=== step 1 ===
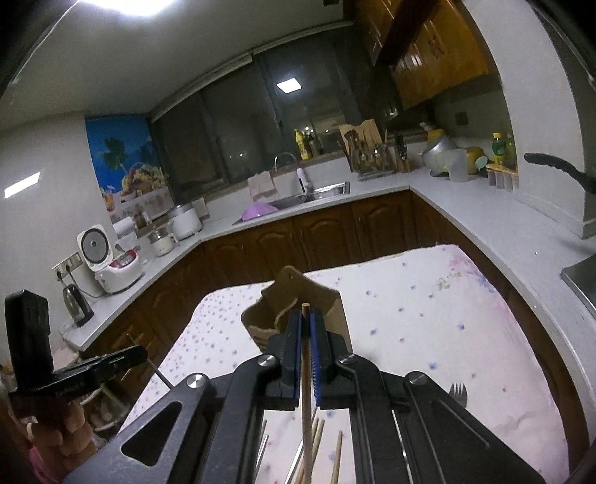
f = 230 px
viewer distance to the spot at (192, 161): 201 cm.
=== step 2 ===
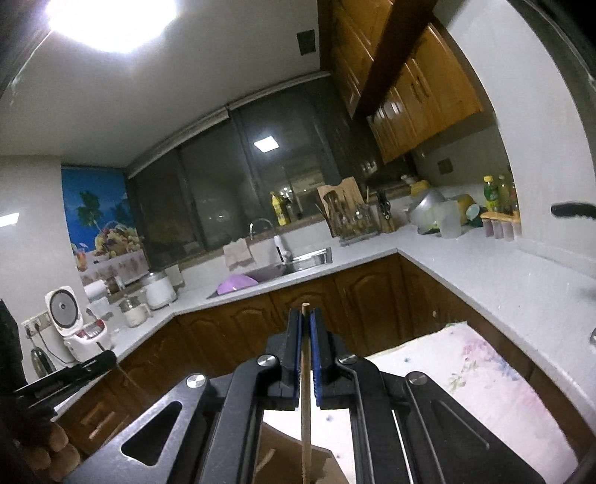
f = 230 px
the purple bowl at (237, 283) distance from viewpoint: 144 cm.
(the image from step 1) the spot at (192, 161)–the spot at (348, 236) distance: 177 cm.
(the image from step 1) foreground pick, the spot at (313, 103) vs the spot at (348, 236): The spot at (348, 236).
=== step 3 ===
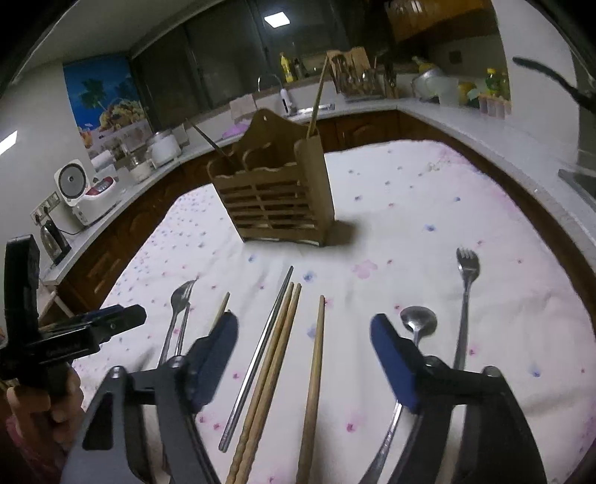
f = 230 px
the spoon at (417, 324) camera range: 18 cm.
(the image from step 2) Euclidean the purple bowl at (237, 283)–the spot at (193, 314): 35 cm.
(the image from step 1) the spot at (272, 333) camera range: 32 cm.
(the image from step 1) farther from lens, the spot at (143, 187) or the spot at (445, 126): The spot at (143, 187).
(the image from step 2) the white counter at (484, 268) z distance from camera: 52 cm.
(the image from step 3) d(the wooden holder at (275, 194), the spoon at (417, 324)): 21 cm.
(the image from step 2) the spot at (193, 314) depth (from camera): 129 cm.
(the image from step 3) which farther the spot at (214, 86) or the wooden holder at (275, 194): The spot at (214, 86).
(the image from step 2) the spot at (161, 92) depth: 108 cm.
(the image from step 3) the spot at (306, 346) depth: 20 cm.
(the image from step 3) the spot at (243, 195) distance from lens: 29 cm.
